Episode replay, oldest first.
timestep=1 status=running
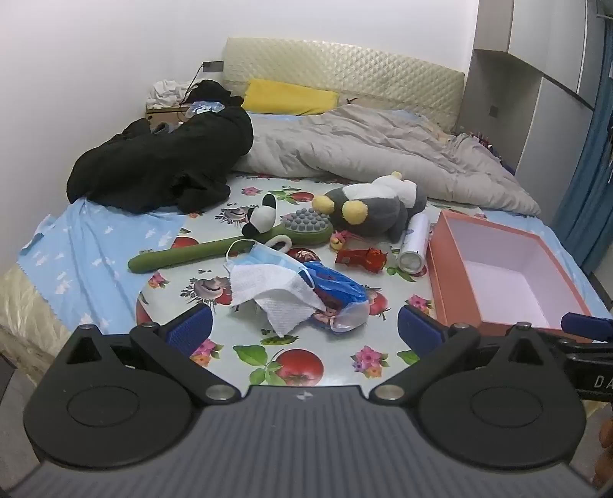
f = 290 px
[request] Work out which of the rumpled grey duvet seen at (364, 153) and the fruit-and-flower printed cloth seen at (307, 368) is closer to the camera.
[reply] the fruit-and-flower printed cloth
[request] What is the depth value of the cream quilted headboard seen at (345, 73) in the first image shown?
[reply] 182.7 cm
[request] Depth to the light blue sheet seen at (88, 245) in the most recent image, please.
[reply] 53.3 cm
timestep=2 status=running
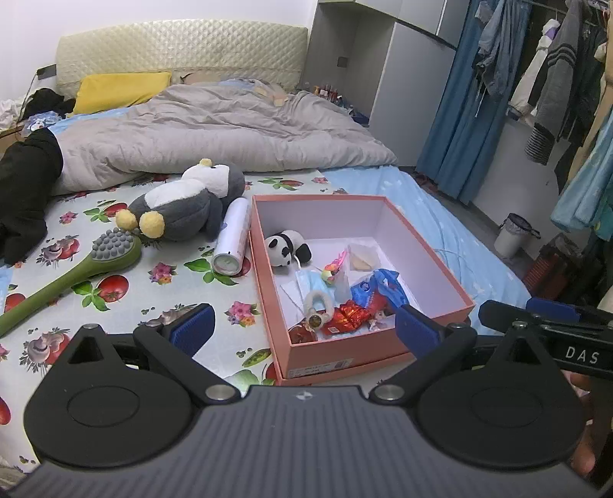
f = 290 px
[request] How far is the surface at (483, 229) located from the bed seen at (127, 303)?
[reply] 243.5 cm
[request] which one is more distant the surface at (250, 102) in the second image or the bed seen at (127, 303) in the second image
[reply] the surface at (250, 102) in the second image
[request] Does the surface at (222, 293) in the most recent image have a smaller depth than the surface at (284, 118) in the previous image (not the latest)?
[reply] yes
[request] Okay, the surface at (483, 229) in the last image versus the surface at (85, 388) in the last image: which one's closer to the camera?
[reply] the surface at (85, 388) in the last image
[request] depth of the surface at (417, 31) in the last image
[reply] 156.7 cm
